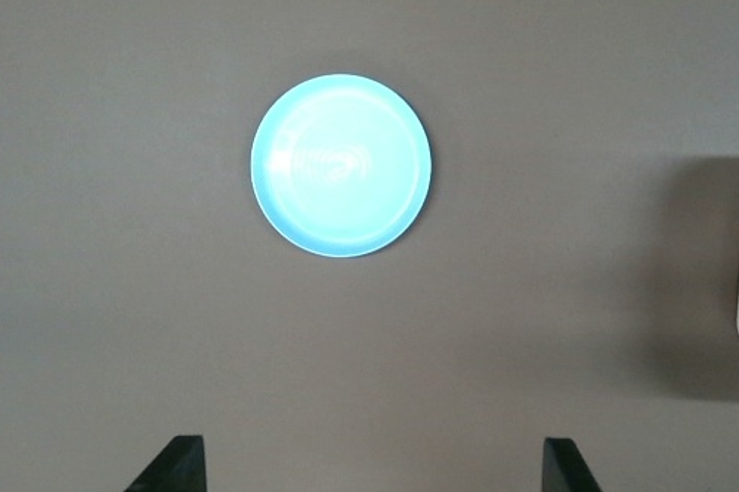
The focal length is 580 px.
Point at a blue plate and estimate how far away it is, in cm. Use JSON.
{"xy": [340, 154], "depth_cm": 59.3}
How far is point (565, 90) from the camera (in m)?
0.59
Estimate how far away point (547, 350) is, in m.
0.61
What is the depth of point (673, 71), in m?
0.58
